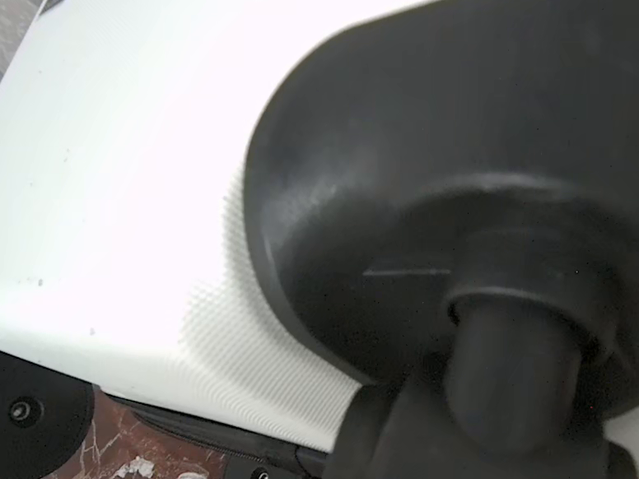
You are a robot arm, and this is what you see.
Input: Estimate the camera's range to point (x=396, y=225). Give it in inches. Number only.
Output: 3.2
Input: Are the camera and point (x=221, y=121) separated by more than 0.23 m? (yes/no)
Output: No
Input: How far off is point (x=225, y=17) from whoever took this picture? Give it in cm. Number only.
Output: 14.8
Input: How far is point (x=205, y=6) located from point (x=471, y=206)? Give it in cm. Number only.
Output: 10.9
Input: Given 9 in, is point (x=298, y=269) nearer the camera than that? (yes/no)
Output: Yes
